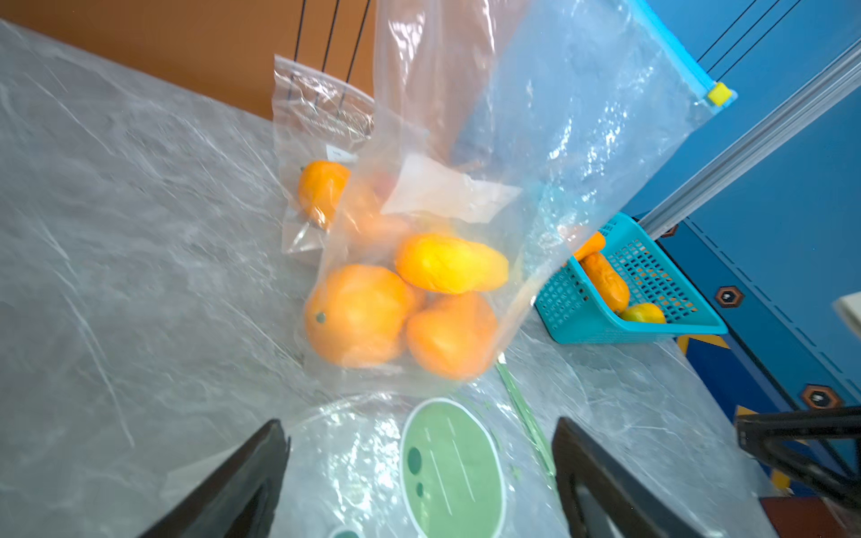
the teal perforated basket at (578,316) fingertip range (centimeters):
36.4
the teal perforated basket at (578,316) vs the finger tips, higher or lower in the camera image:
higher
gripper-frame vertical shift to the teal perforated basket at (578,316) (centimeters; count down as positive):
14.8
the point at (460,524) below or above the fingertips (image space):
below
